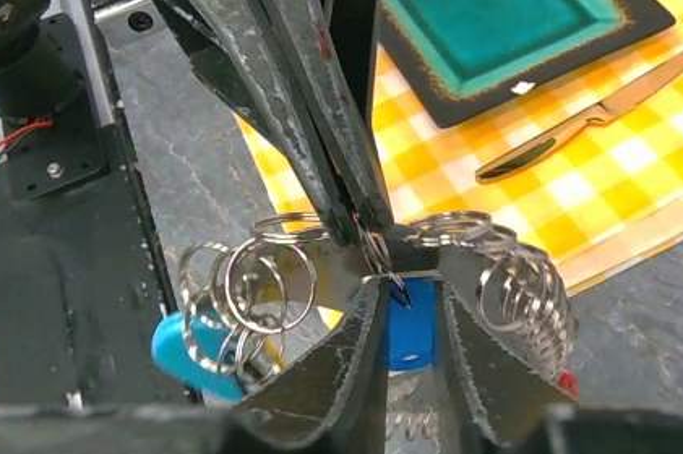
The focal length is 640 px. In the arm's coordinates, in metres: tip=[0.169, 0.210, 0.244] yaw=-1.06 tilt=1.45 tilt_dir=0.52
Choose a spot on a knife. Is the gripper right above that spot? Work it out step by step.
Knife: pixel (644, 85)
Going straight down, the gripper lands at: (412, 295)
Offset right in the picture ≈ 0.155 m
Offset up in the picture ≈ 0.268 m
Picture right, in the arm's axes = (cos(yaw), sin(yaw)) = (cos(-1.06), sin(-1.06)) = (0.489, -0.872)
Picture up, in the arm's axes = (-sin(yaw), cos(yaw)) = (0.872, 0.489)
Move = offset right · picture right + offset up · picture up = 0.155 · (0.489, -0.872) + 0.268 · (0.872, 0.489) = (0.309, -0.004) m
Target = tip + move = (0.169, 0.210) + (0.309, -0.004) = (0.478, 0.206) m
Distance to move = √(0.309² + (-0.004)²) = 0.309 m
Lined up (within 0.02 m)? 0.309 ≥ 0.02, so no
